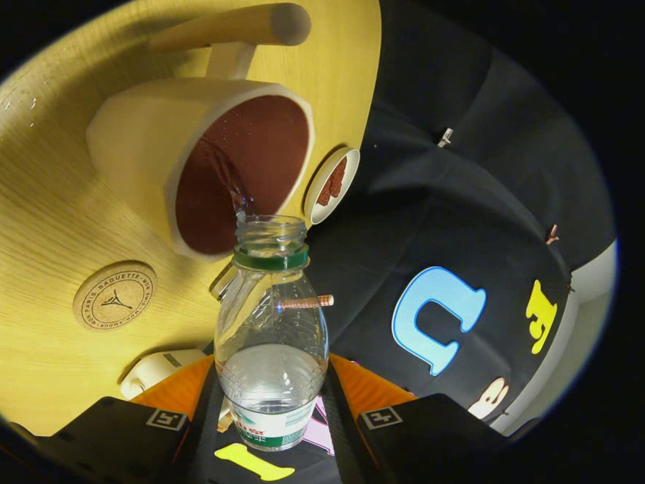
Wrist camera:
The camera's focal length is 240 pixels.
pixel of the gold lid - not in the image
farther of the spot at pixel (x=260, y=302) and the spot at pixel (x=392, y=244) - the spot at pixel (x=392, y=244)
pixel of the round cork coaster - (x=115, y=295)
